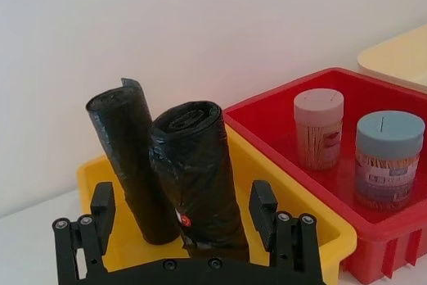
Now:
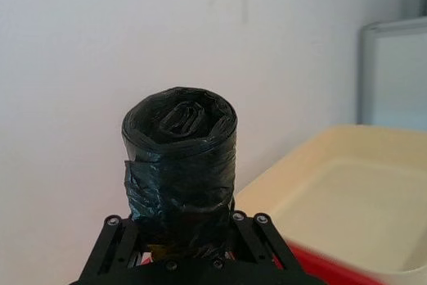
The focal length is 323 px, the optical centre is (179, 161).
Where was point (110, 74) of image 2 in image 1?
out of view
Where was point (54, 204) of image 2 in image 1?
[150, 49]
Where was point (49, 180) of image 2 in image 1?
[146, 24]
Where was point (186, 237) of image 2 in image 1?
moved
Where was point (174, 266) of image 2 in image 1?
on the gripper
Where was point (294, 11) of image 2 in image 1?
out of view
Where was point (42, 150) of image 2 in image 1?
out of view
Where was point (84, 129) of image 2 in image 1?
out of view
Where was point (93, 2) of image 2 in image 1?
out of view
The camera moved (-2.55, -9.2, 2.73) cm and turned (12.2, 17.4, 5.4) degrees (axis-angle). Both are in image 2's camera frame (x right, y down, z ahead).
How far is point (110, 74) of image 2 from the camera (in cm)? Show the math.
In image 1: out of view, so can't triangulate
Depth by eye ~ 36.7 cm
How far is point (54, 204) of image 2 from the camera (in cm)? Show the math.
In image 1: (150, 49)
Lens distortion: small
Corrected for the turn = (150, 49) rotated by (-12.2, -17.4, -5.4) degrees = (41, 124)
Shift in y = 124 - 204 = -80 px
Pixels from centre = 124 - 161 = -37 px
Depth = (focal length * move down - pixels from centre * move ahead) / shift = (323 * (-9.2) - (-37) * 2.73) / (-80) = (-2971.6 - (-101.01)) / (-80) = -2870.59 / (-80) = 35.9 cm
